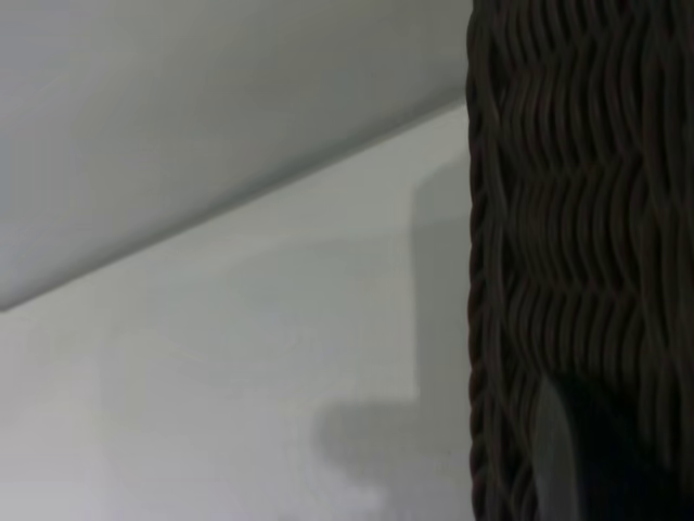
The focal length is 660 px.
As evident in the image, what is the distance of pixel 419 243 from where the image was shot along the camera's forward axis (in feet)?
1.134

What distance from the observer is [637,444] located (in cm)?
10.3

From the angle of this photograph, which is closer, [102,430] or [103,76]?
[103,76]

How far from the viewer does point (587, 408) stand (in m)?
0.109

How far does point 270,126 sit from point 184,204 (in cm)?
7.0

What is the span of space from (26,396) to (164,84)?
0.178m

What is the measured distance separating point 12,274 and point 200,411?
0.129 metres

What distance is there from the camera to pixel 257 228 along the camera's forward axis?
0.360 m

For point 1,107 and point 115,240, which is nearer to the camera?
point 1,107

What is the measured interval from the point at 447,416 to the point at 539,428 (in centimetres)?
19.3

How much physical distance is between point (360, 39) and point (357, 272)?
11.4 centimetres

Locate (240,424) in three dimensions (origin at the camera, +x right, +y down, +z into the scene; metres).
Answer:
(-0.056, 0.076, 0.325)

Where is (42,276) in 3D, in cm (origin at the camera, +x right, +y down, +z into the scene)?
(-16.9, 0.4, 36.4)

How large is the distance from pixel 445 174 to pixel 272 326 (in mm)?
122

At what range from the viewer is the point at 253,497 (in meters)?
0.312

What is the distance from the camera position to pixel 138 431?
0.329 m

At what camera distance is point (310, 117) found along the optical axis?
34.0cm

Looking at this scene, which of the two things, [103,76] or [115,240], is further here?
[115,240]

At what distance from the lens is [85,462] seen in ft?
1.073

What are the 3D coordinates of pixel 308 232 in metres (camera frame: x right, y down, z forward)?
(-0.025, -0.019, 0.355)

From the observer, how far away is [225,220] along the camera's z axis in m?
0.364
